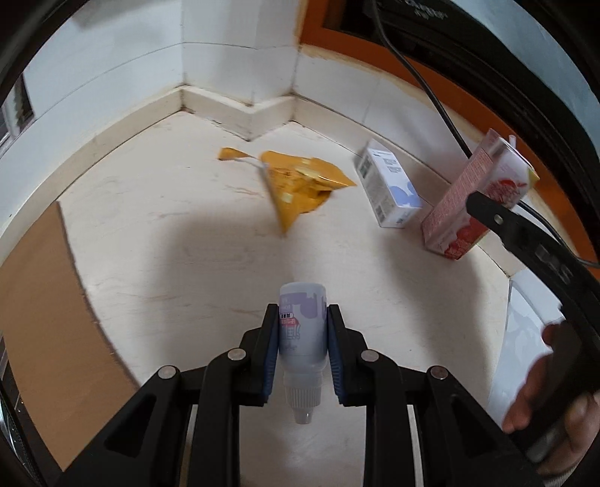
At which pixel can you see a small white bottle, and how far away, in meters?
(302,330), 0.104 meters

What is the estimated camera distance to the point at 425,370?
0.158m

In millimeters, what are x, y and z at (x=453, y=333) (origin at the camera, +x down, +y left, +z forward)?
(77, -150, 179)

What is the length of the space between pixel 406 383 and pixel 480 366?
196mm

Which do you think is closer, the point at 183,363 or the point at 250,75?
the point at 183,363

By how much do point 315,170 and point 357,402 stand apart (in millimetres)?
167

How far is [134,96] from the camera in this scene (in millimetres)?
201

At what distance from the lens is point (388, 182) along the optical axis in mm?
207

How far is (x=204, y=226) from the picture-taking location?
7.48 inches

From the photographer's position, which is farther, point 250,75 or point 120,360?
point 250,75

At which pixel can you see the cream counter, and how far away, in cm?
[168, 262], 16.7 cm

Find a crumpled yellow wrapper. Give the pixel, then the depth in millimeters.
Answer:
[300, 184], 177 millimeters

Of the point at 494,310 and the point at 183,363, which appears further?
the point at 494,310

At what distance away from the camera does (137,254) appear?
164 mm

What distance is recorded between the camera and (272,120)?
0.862ft

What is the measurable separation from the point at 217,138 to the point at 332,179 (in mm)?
174

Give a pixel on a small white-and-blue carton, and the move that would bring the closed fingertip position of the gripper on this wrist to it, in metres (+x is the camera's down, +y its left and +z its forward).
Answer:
(390, 187), offset (-0.099, -0.087, 0.074)

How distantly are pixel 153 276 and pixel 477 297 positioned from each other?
327mm

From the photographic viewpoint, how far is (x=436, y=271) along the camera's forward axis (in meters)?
0.210

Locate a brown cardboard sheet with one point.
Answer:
(44, 300)

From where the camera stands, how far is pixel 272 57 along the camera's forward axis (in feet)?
0.631

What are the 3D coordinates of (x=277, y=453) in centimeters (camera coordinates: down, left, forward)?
(13.5, 1.5, 11.4)

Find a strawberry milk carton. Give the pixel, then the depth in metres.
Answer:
[469,210], 0.137 metres
